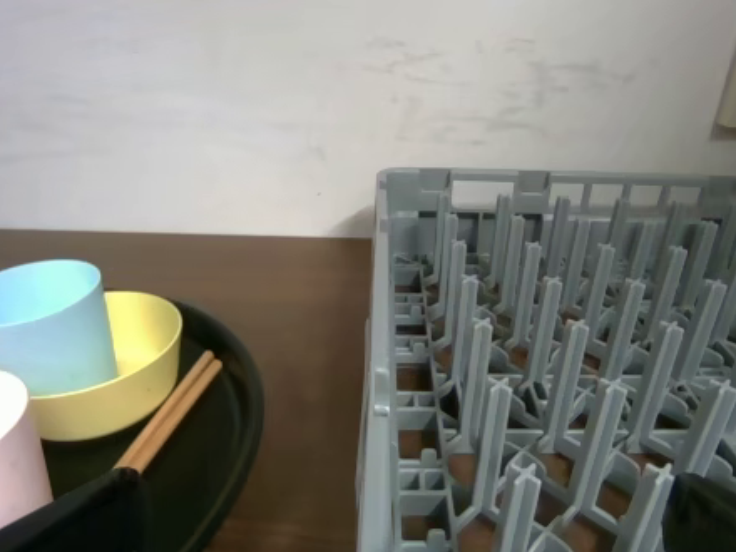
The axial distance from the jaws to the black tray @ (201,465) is 17.1cm.
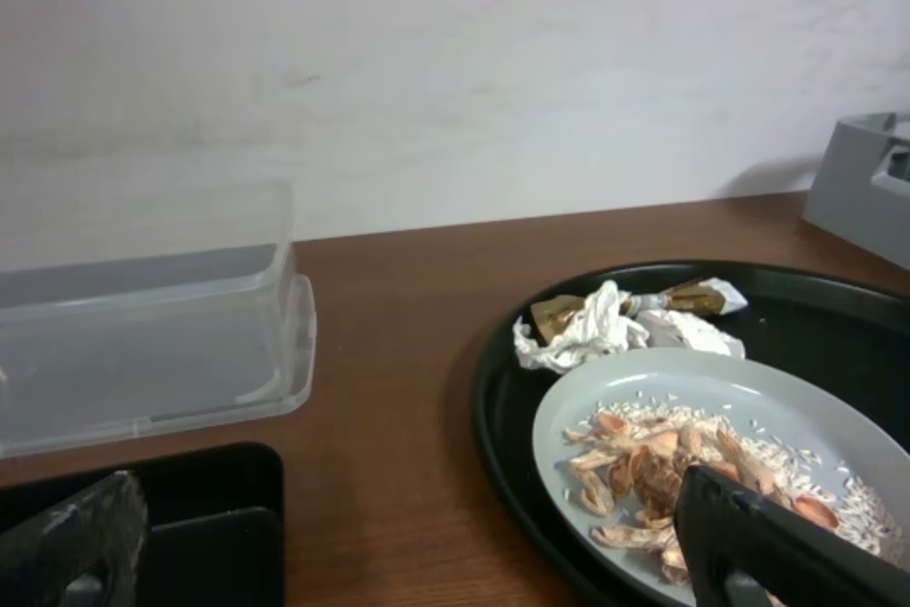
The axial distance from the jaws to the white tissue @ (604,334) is 24.8cm.
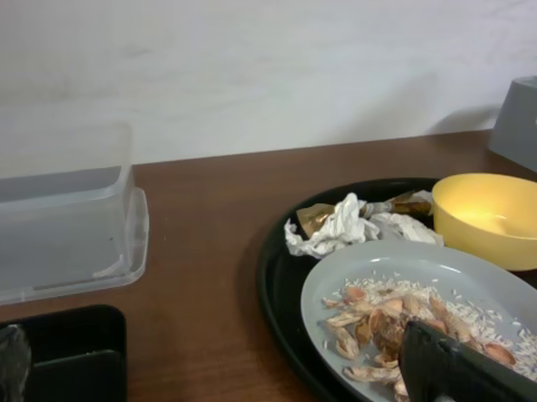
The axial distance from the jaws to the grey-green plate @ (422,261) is 22.1cm.
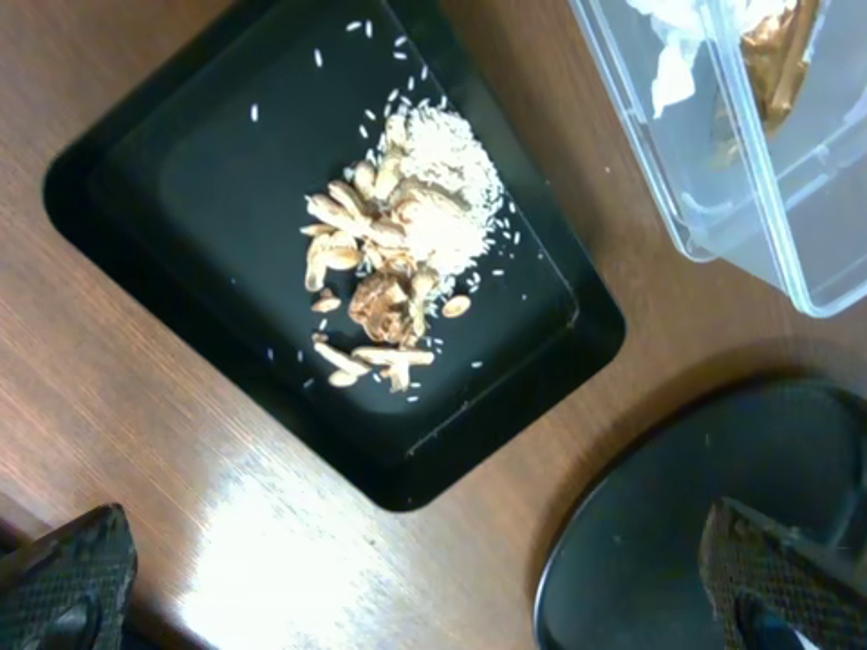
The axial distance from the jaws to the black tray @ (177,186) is 21.1cm.
